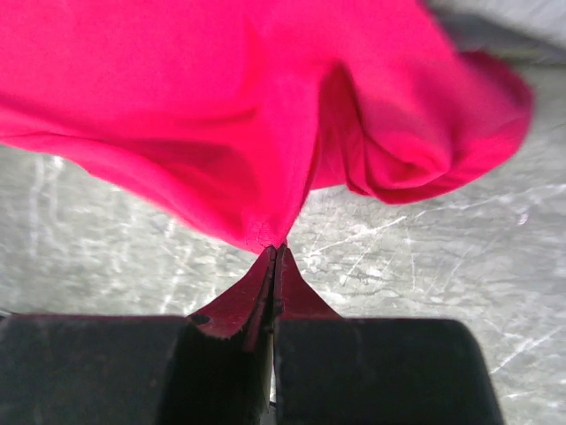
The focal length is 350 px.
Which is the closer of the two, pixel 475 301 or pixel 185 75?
pixel 185 75

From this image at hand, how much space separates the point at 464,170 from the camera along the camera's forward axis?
0.798 feet

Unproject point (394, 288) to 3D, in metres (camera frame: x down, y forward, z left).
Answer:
(0.069, 0.309, -0.093)

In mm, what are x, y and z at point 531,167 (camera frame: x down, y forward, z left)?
(-30, 242, -169)

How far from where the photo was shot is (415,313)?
0.313 metres

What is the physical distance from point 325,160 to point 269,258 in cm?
13.6

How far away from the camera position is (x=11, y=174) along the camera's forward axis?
414 millimetres

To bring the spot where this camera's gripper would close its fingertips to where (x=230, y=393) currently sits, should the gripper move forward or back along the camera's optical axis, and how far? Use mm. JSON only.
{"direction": "back", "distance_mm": 92}

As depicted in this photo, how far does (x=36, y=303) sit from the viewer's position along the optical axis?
0.500 metres

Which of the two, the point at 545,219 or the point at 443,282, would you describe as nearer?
the point at 545,219

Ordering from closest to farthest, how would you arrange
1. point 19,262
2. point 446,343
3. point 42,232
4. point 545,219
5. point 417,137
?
1. point 446,343
2. point 417,137
3. point 545,219
4. point 42,232
5. point 19,262

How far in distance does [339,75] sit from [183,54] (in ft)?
0.368

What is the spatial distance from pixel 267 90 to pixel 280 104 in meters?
0.014

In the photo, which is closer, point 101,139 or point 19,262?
point 101,139

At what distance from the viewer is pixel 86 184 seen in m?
0.381

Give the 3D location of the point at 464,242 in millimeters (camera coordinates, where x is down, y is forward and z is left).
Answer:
(25, 276, -139)

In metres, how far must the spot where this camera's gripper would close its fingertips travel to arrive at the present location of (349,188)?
0.133

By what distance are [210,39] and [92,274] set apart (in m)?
0.342

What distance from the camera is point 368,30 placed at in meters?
0.197

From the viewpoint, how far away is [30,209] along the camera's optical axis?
1.399 feet

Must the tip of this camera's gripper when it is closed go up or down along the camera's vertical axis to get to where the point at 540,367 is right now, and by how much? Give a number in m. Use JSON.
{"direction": "down", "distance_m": 0.116}

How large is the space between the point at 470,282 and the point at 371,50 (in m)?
0.202

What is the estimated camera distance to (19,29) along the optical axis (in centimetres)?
26.4

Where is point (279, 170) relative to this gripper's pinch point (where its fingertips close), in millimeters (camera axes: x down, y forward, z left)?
(-48, 104, 3)

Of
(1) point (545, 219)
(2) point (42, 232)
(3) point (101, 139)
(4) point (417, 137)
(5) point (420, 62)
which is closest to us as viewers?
(5) point (420, 62)

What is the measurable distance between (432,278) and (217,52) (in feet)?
0.805

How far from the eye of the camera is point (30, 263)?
1.536 ft
